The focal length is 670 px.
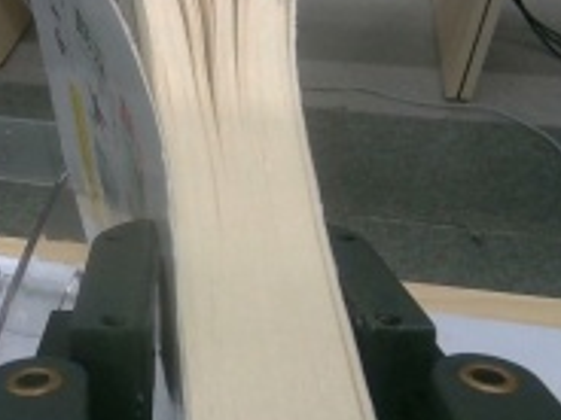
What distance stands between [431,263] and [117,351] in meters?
1.293

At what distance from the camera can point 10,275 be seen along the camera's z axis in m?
0.388

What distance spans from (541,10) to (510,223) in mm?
878

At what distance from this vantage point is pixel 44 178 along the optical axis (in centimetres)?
32.1

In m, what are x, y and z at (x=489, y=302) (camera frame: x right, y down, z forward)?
(0.123, 0.056, 0.425)

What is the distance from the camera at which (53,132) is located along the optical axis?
30.4cm

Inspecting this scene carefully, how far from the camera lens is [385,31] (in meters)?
1.915

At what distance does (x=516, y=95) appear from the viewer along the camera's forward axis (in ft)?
5.642

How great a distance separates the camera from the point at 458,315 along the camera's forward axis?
402 millimetres

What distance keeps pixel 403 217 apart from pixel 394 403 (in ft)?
4.436

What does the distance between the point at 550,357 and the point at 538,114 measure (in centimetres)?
140.2

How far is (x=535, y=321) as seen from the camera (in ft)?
1.360

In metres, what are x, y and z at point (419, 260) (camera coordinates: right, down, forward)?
(0.257, 0.097, 1.328)

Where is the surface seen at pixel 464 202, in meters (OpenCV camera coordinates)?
(0.369, -0.014, 1.448)

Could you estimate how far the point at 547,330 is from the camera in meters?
0.394

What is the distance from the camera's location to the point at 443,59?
5.784 ft
